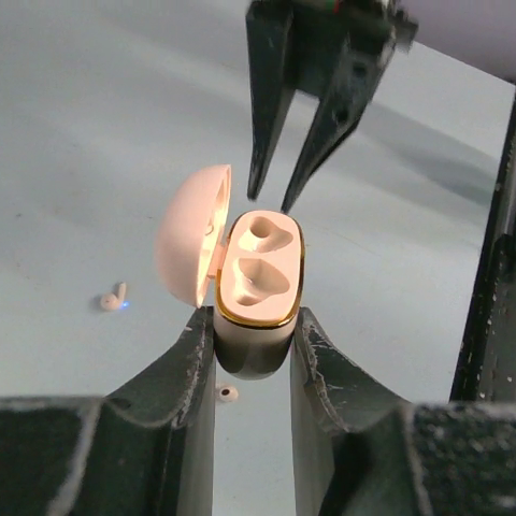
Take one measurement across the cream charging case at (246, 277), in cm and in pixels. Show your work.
True size ≈ 5.2 cm
Endpoints: (181, 184), (289, 337)
Apparent size = √((289 - 181)² + (337 - 184)²) = 187 px
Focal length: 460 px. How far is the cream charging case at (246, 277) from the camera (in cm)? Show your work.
Distance = focal length × true size / apparent size = 460 × 5.2 / 187 = 12.8 cm
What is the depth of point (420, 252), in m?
0.53
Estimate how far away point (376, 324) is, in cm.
46.7
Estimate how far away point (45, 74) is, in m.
0.56
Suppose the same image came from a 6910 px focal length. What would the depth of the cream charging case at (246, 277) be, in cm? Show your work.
Distance = focal length × true size / apparent size = 6910 × 5.2 / 187 = 192.1 cm
